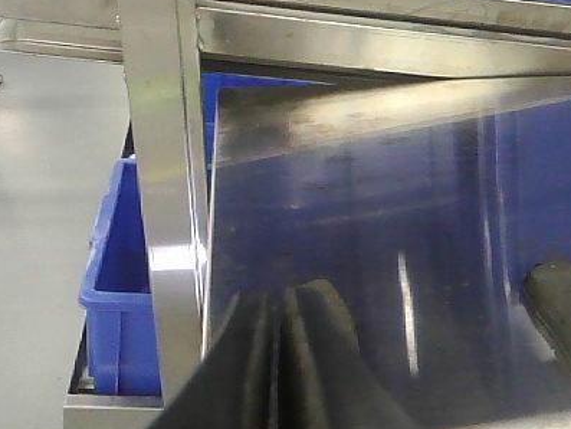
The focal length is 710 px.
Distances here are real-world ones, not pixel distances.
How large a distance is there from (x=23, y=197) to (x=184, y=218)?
1635 millimetres

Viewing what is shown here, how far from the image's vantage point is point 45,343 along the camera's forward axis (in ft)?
5.236

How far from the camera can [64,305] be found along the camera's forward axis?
67.32 inches

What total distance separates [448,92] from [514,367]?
0.332 meters

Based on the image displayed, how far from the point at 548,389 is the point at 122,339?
0.647 m

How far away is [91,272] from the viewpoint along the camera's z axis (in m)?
0.889

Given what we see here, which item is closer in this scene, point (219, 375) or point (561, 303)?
point (219, 375)

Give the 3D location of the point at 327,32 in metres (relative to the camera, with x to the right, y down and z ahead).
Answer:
(0.037, -0.159, 0.613)

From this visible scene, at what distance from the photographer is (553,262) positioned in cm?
37.6

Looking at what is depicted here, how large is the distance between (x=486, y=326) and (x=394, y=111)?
0.861ft

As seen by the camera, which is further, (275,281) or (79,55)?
(79,55)

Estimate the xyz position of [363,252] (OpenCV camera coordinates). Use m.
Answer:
(0.044, 0.021, 0.404)

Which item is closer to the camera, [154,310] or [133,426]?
[154,310]

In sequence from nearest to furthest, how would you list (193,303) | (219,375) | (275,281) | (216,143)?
(219,375) < (275,281) < (216,143) < (193,303)

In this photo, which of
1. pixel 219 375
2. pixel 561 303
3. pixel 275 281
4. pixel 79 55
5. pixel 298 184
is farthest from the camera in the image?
pixel 79 55

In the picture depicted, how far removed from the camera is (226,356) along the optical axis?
0.095 metres

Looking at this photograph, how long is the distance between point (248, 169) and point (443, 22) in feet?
0.939

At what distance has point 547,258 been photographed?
0.398m

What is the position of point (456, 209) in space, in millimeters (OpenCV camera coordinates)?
(106, -3, 444)

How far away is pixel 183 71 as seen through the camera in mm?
607

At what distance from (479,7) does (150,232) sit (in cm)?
37.7

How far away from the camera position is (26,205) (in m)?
2.114

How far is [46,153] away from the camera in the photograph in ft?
7.934
